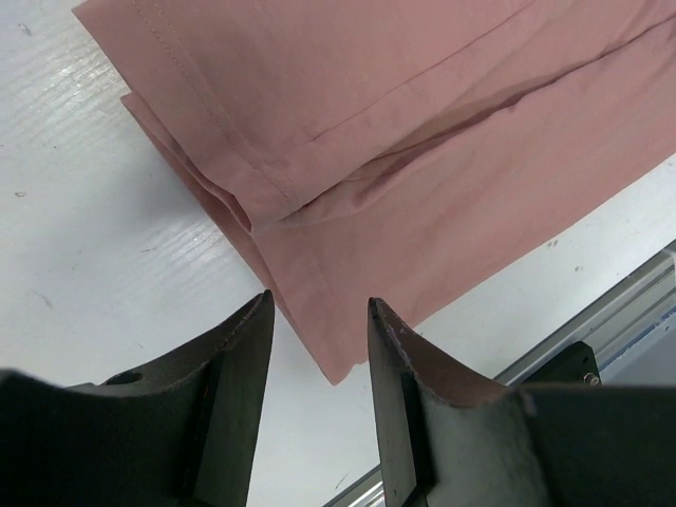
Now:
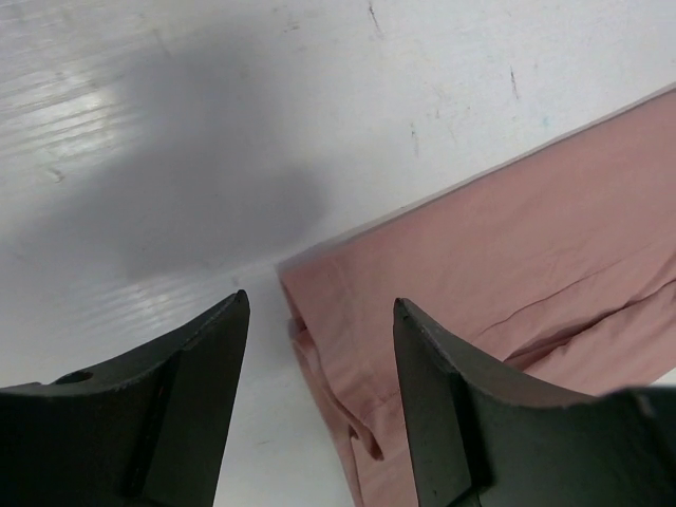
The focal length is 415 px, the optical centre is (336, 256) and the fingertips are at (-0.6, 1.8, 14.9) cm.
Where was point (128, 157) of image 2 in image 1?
out of view
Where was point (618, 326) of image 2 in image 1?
[589, 78]
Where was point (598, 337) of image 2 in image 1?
[561, 92]
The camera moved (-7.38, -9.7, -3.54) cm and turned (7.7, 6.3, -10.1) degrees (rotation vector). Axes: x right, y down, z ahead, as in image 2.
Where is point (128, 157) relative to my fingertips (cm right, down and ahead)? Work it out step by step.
Match in image 1: out of view, so can't triangulate
Estimated depth ≈ 15.8 cm
Right of the camera = (x − centre x) × depth ÷ focal length = (128 − 336) × 15.8 ÷ 415 = -7.9 cm
Down from the camera = (y − centre y) × depth ÷ focal length = (157 − 256) × 15.8 ÷ 415 = -3.8 cm
Offset = (right, down, depth) − fingertips = (-7.9, -3.8, 15.8) − (-0.6, 1.8, 14.9) = (-7.3, -5.6, 0.9) cm
If I closed now, would that point be between the fingertips? no
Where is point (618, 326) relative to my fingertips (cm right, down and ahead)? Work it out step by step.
Match in image 1: (589, 78)
Lens distortion: small
Without the rotation = (589, 78) rotated by (-7.7, -6.3, 10.1) degrees = (542, 187)
Parallax in y = 187 − 326 = -139 px
Pixels from centre = 187 − 256 = -69 px
Depth = (focal length × move down − pixels from centre × move ahead) ÷ parallax = (415 × (-9.7) − (-69) × (-3.54)) ÷ (-139) = (-4025.5 − 244.26) ÷ (-139) = -4269.76 ÷ (-139) = 30.7 cm
Right of the camera ≈ 21.2 cm
Down from the camera ≈ 5.3 cm
Offset = (right, down, depth) − fingertips = (21.2, 5.3, 30.7) − (-0.6, 1.8, 14.9) = (21.8, 3.5, 15.8) cm
If I closed now, would that point be between the fingertips? no
